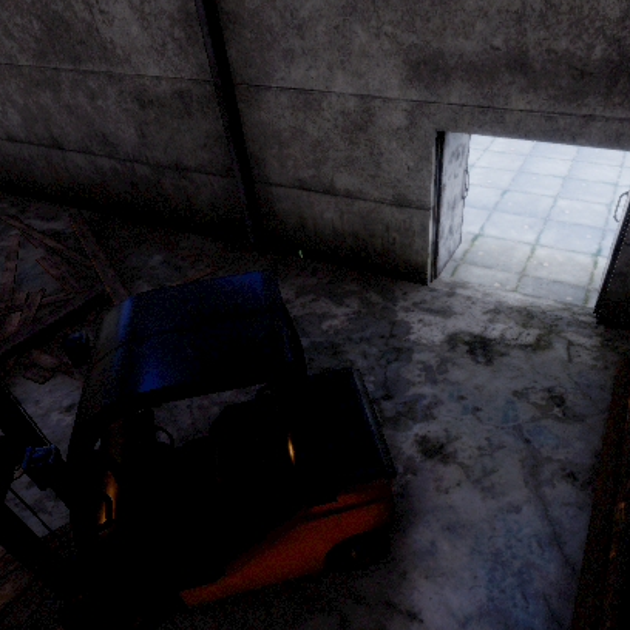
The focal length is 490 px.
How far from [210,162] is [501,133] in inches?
178

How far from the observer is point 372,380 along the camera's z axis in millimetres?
5870

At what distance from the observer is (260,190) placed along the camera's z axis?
804 cm

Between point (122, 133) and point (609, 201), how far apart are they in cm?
874

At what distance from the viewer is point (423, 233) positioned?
6901 millimetres

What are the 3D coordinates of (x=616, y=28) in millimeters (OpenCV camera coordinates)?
(2836, -2644, 4621)

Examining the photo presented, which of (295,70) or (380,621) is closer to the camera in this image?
(380,621)

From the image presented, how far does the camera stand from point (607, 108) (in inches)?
196

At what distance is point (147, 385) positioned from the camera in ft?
8.94

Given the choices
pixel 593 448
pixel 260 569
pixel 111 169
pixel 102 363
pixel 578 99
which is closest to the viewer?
pixel 102 363

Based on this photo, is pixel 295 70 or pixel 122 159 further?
pixel 122 159

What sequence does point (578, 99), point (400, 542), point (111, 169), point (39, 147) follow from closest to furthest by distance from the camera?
point (400, 542)
point (578, 99)
point (111, 169)
point (39, 147)

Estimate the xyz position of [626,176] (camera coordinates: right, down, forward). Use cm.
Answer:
(649, -284, 993)

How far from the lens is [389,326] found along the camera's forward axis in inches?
263

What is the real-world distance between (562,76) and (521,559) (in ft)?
15.5

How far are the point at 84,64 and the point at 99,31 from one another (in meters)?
0.71

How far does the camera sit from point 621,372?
200 inches

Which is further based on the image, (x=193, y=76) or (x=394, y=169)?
(x=193, y=76)

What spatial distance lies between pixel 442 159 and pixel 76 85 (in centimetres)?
609

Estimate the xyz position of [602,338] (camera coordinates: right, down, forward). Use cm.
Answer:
(372, 32, 596)

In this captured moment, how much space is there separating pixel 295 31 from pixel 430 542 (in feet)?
19.4

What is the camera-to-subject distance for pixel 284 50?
657cm

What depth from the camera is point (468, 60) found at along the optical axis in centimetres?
547
